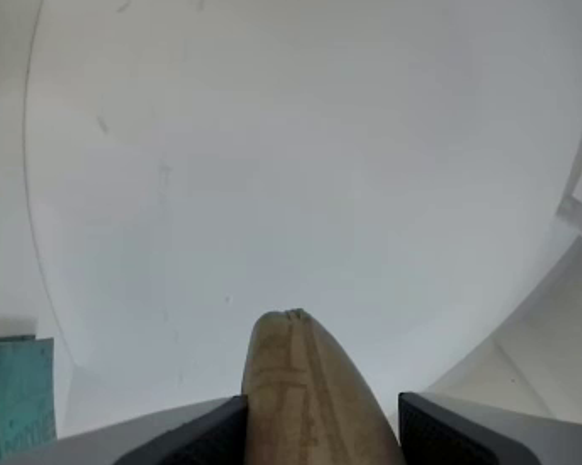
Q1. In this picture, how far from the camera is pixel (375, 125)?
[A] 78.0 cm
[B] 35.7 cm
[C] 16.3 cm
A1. B

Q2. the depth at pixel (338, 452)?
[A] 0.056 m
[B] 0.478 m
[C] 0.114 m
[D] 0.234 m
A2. A

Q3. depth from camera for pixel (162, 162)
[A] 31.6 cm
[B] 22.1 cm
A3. A

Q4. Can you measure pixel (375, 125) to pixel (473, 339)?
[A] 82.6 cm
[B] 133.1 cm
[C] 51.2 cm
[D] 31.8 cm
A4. B

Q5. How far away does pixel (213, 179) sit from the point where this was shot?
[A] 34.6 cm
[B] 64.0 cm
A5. A

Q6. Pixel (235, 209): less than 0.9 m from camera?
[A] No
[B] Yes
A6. B

